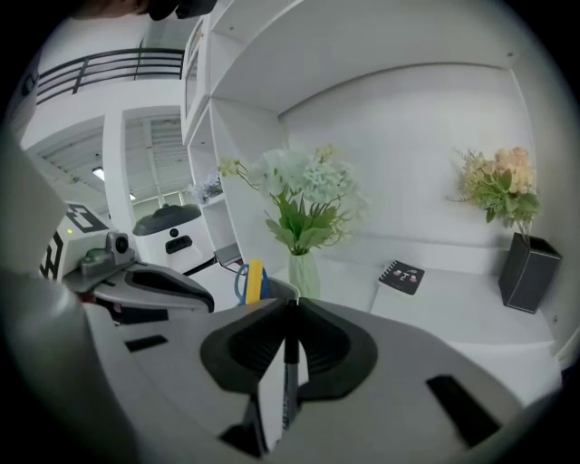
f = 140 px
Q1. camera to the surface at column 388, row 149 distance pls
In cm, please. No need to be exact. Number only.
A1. 25

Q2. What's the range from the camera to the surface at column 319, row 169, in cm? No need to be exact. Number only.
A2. 12

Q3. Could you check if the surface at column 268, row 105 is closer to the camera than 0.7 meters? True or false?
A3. true

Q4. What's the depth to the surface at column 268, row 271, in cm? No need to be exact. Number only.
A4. 40

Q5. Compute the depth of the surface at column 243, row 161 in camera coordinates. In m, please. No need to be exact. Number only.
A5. 0.31

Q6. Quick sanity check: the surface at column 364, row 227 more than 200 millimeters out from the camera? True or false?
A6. true

